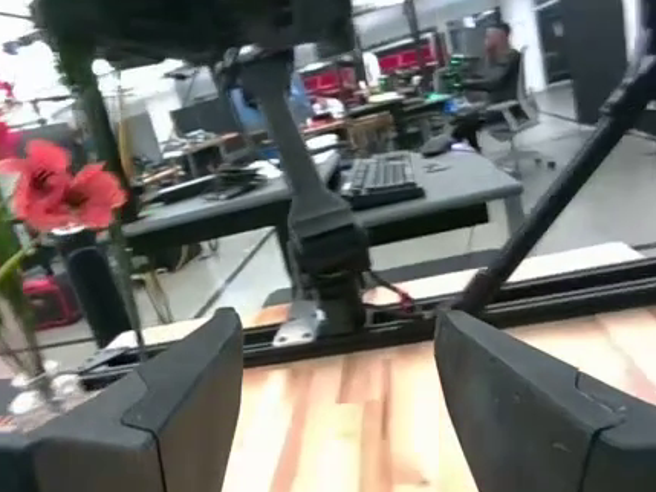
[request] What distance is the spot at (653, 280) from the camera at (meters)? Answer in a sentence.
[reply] The spot at (653, 280) sits 0.52 meters from the camera.
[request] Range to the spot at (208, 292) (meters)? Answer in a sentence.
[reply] The spot at (208, 292) has a depth from the camera of 3.51 meters.
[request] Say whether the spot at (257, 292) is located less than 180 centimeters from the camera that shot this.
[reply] no
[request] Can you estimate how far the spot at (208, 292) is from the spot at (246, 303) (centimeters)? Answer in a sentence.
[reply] The spot at (246, 303) and the spot at (208, 292) are 48 centimeters apart.
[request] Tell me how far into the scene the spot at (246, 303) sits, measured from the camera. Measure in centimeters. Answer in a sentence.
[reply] The range from the camera to the spot at (246, 303) is 317 centimeters.
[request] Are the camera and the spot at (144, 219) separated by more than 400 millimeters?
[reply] yes
